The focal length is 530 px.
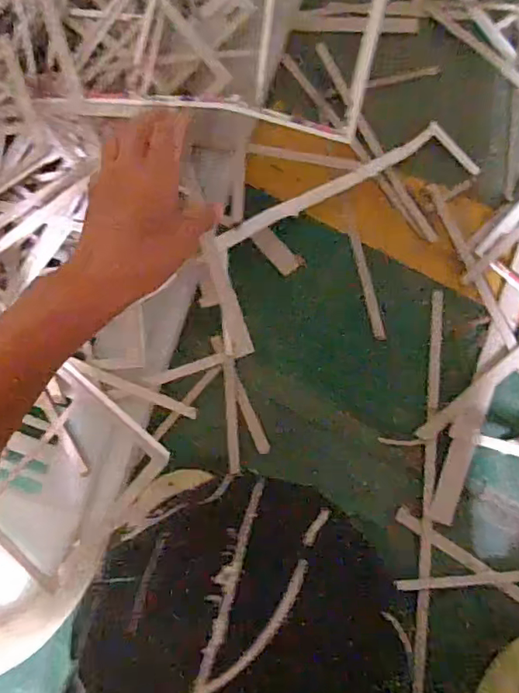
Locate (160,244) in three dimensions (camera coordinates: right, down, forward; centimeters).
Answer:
(-6.3, -6.5, 33.5)

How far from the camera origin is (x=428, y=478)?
0.535 m

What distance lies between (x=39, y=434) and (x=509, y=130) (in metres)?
0.587

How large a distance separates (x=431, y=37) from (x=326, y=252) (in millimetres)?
285

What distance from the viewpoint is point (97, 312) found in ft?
1.045

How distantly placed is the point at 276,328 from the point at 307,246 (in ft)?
0.310

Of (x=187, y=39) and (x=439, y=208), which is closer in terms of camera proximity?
(x=187, y=39)

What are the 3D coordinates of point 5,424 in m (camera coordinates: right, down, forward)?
(-0.136, 0.042, 0.291)

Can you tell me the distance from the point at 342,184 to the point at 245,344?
205mm

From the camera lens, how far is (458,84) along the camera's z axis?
583 mm

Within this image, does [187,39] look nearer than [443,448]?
Yes

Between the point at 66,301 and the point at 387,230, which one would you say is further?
the point at 387,230

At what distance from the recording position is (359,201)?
55.8 cm

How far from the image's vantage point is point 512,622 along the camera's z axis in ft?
1.671

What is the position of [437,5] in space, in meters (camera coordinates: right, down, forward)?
(0.203, -0.389, 0.581)

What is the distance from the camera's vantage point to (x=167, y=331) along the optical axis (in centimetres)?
53.6

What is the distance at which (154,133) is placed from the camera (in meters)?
0.352

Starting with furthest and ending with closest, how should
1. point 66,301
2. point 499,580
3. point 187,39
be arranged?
point 499,580 → point 187,39 → point 66,301

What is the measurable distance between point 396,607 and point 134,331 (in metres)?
0.371

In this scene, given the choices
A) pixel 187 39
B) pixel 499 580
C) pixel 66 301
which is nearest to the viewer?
pixel 66 301

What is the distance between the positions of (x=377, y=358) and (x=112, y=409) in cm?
27.5

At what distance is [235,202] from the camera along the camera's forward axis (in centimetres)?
51.8

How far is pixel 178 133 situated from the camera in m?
0.359
